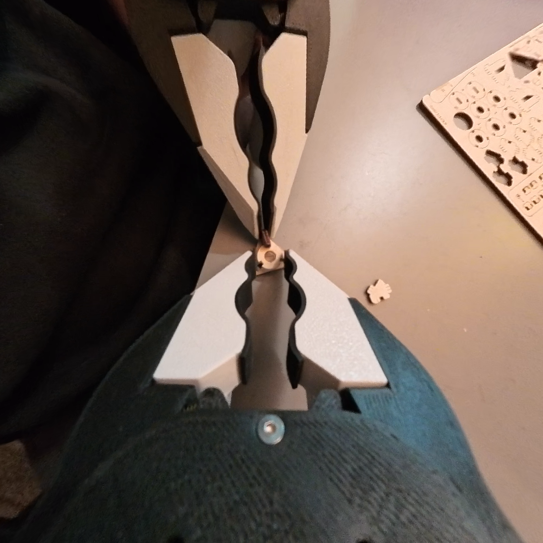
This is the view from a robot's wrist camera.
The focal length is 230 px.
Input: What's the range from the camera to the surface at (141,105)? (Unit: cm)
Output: Roughly 14.7 cm
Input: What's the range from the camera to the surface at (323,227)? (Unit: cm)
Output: Roughly 17.0 cm
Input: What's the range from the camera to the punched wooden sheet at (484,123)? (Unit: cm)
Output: Roughly 19.2 cm
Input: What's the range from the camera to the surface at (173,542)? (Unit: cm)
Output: Roughly 3.8 cm
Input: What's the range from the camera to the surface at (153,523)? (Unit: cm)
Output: Roughly 3.8 cm
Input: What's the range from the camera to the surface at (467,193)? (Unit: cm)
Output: Roughly 18.2 cm
